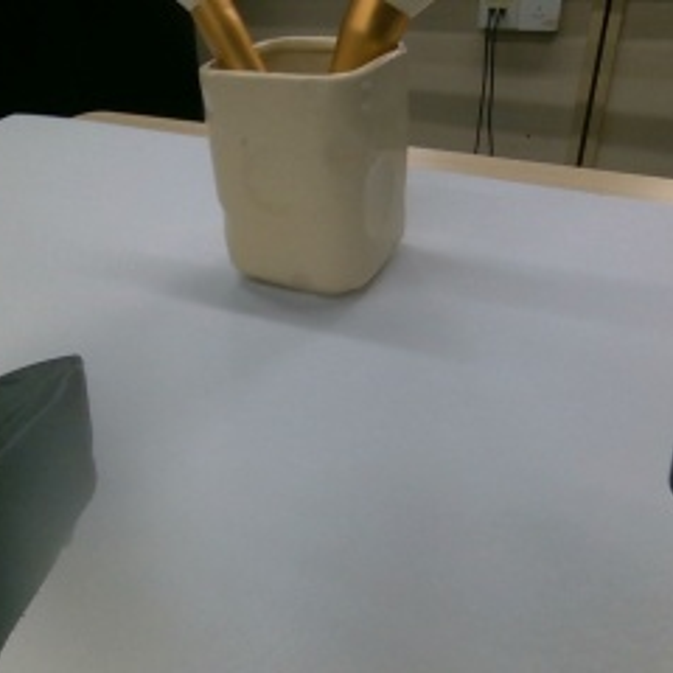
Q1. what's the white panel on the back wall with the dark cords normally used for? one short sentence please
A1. it's used to plug in electrical devices for power.

Q2. I'm about to grab the cup @ (307, 158). How wide is it, in centimetres?
A2. I'd say 9.4 cm.

Q3. how long is the cup @ (307, 158) actually, not in the image
Give it in centimetres.
A3. Maybe 13.4 cm.

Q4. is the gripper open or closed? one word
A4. open

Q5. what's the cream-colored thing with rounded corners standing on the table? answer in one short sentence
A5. it's a ceramic cup or holder.

